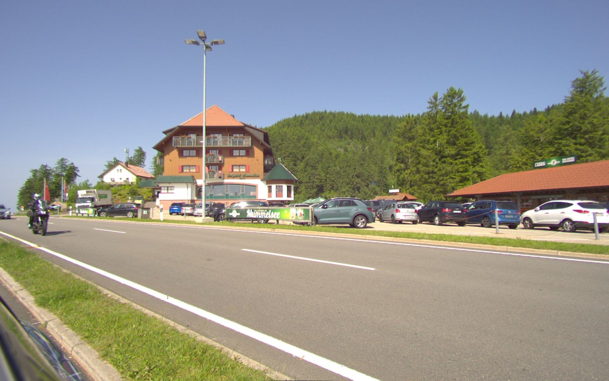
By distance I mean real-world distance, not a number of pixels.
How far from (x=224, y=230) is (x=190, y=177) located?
44922 mm

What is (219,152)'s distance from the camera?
5869cm

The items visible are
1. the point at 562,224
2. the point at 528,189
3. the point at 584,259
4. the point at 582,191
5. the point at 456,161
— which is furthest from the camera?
the point at 456,161

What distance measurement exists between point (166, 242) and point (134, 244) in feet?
3.20

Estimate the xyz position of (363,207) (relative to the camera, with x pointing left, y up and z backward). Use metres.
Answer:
(-3.24, -0.88, -16.12)

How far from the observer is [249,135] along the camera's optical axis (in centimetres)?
5853

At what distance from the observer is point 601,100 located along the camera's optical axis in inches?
1933

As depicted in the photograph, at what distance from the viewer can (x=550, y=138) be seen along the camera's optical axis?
182 ft

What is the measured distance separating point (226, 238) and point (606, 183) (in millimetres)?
33590

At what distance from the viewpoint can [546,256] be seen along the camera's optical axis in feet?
23.4

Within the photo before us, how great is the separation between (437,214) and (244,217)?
40.9 feet

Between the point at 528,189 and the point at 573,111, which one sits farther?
the point at 573,111

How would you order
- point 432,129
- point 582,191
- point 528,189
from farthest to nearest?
point 432,129
point 528,189
point 582,191

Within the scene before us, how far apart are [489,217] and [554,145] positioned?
4840cm

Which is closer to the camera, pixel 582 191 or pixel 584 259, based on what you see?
pixel 584 259

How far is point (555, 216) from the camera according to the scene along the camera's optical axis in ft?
55.1

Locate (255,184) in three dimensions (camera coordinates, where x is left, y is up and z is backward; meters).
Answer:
(8.14, 0.82, -58.77)

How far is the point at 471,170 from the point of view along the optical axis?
5425 cm

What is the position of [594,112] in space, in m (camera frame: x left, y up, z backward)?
(-47.01, 11.87, -50.46)

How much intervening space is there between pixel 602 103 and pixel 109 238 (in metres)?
69.2

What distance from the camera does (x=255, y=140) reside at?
58.9 m

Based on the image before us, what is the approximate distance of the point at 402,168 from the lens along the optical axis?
61.5 metres

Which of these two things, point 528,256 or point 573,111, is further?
point 573,111
